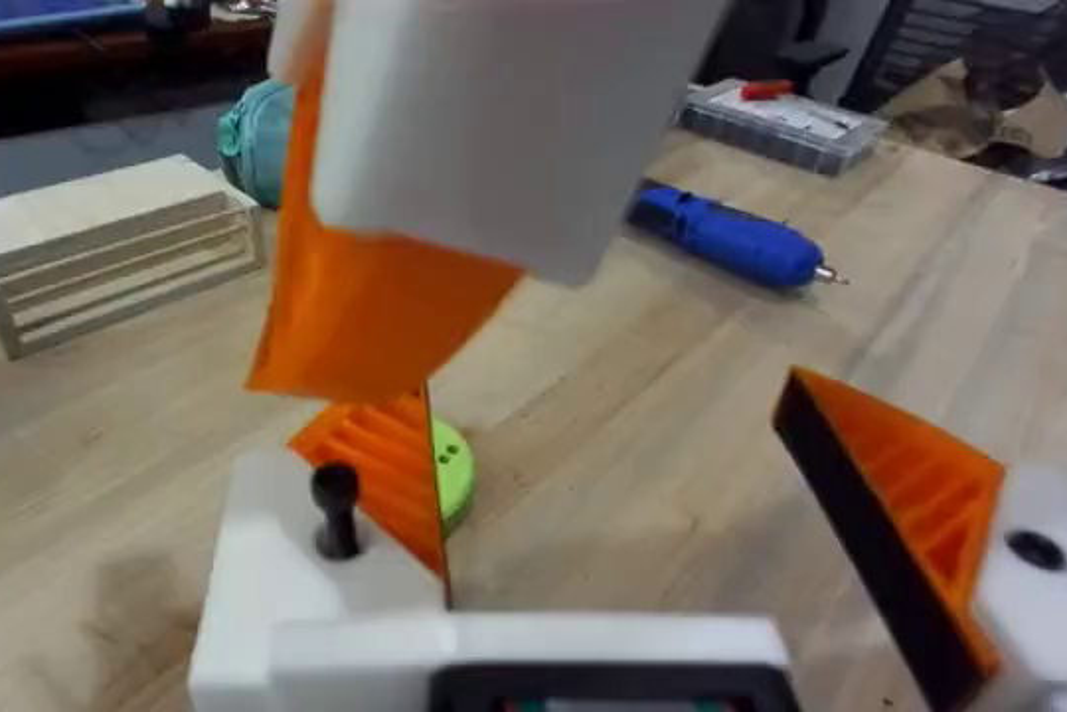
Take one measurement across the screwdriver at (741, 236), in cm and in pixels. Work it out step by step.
Real size ≈ 4.3 cm
Edges: (729, 269), (750, 216)
Size in the image = √((750 - 729)² + (269 - 216)²) = 57 px
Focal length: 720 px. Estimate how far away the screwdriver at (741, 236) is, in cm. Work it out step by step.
Distance from the camera = focal length × real size / size in the image = 720 × 4.3 / 57 = 54.3 cm
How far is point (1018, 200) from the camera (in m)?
0.739
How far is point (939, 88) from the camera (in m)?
1.374
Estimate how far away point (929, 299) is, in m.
0.569
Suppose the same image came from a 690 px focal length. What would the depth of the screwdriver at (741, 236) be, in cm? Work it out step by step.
Distance from the camera = focal length × real size / size in the image = 690 × 4.3 / 57 = 52.1 cm
